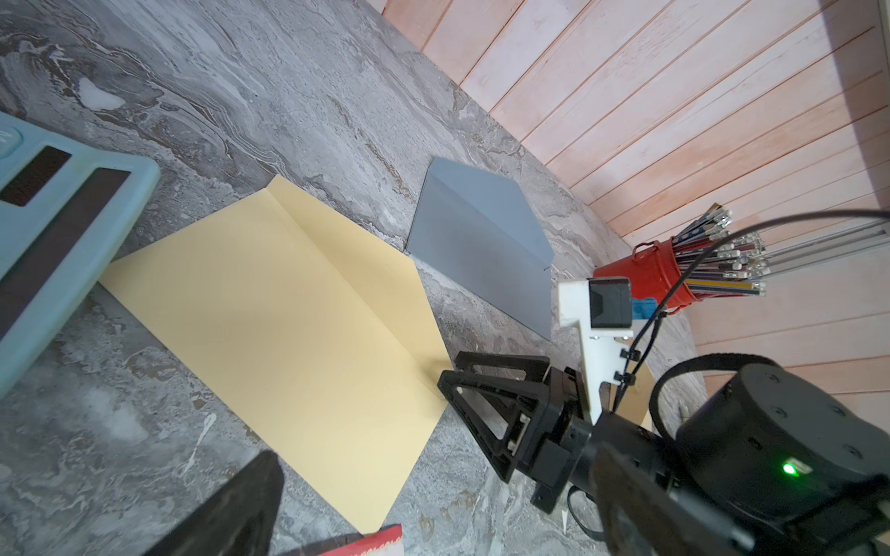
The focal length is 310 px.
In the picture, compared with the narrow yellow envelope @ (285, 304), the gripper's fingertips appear lower.
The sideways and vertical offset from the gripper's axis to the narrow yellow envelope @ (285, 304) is 105 millimeters to the left and 21 millimeters down.
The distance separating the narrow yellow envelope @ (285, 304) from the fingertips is 165 millimeters.
